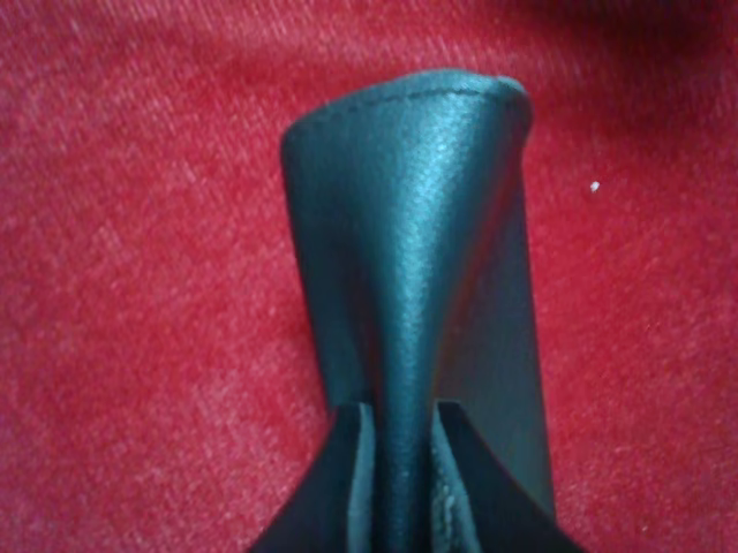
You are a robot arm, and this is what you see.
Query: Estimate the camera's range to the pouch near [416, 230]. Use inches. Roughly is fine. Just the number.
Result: 4
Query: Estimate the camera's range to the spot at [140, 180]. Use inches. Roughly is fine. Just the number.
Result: 7
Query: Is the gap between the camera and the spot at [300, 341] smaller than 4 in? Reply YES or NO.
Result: NO
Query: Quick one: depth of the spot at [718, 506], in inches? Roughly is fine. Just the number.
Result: 7
